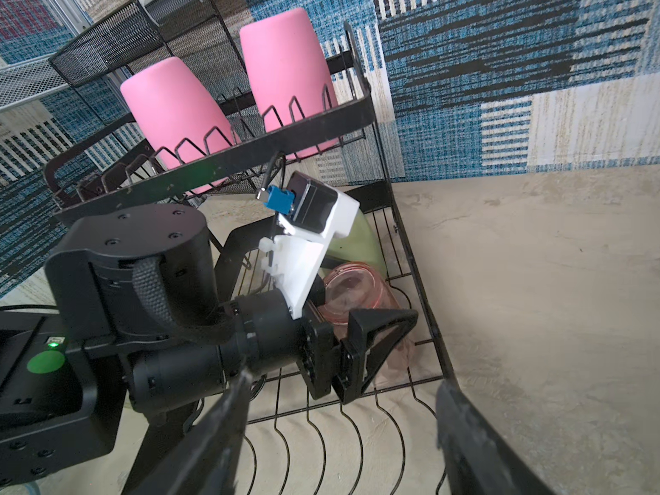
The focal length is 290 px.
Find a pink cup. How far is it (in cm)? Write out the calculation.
Pixel: (286, 65)
Opposite edges: (249, 81), (324, 56)
Apparent size = sqrt((324 - 249)^2 + (81 - 56)^2) = 79 px
True size: about 6.9 cm
Depth = focal length * true size / apparent size = 290 * 6.9 / 79 = 25.3 cm
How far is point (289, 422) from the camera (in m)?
0.303
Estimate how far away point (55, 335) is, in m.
0.173
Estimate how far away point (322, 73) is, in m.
0.254
